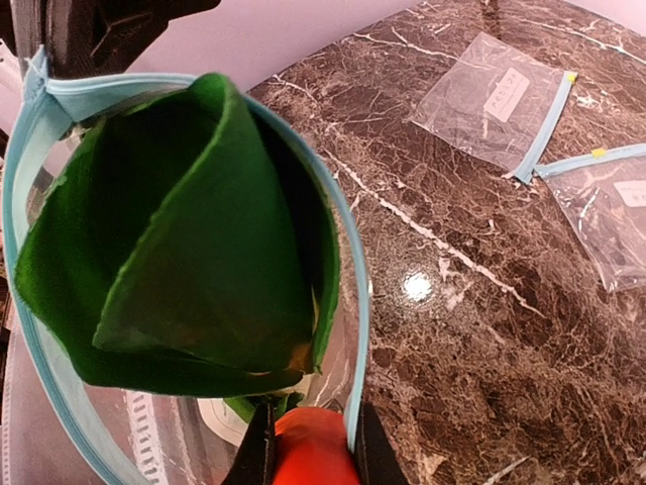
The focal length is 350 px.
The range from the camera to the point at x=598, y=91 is 27.4cm.
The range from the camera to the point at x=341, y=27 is 53.9cm.
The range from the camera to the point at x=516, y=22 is 39.2cm.
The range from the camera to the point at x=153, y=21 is 9.5cm.
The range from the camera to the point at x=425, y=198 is 29.5cm.
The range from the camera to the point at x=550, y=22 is 36.6cm.
